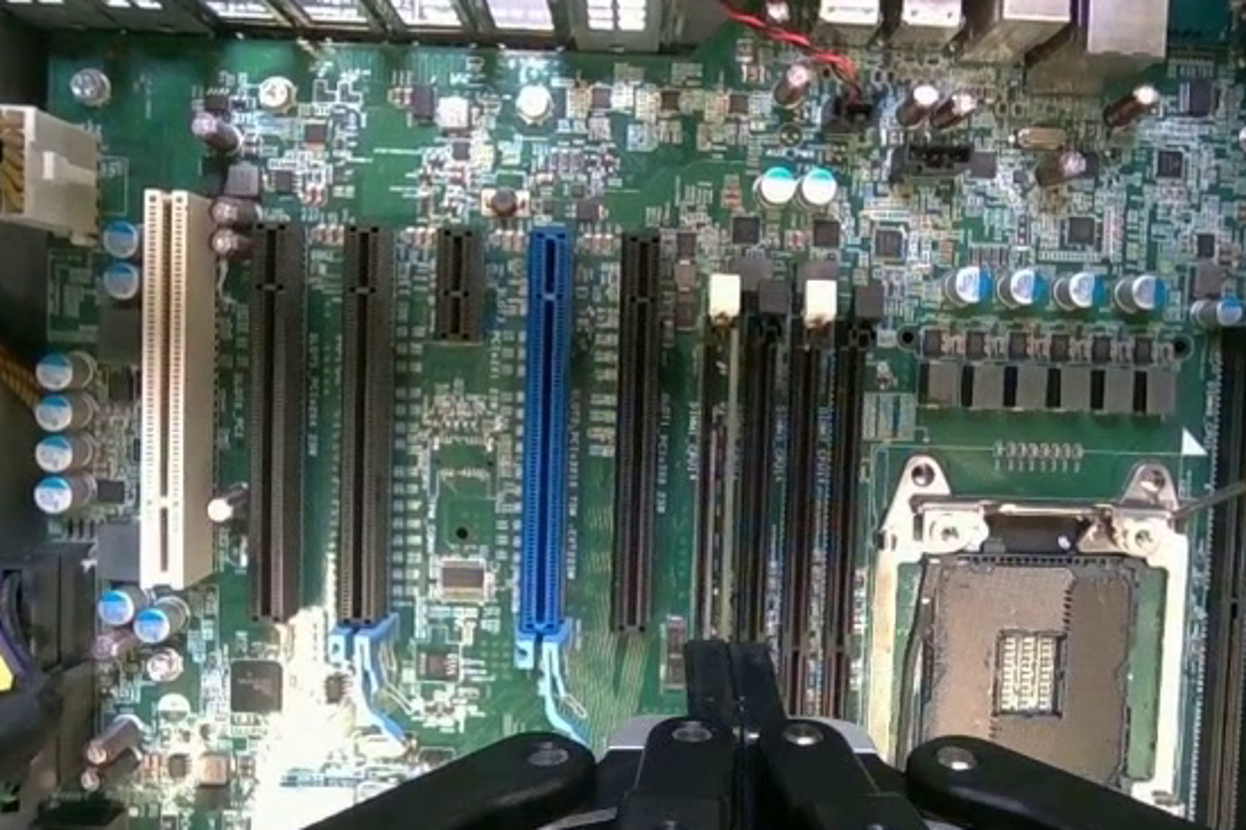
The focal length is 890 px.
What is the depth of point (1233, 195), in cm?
21.0
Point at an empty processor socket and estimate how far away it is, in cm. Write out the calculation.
Position in the image: (1023, 638)
Endpoints: (906, 625), (1182, 636)
Span in the image = sqrt((1182 - 906)^2 + (636 - 625)^2) = 276 px
Real span: about 6.8 cm
Depth = focal length * real span / span in the image = 890 * 6.8 / 276 = 21.9 cm
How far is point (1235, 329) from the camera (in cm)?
20.8
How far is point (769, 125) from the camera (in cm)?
20.6
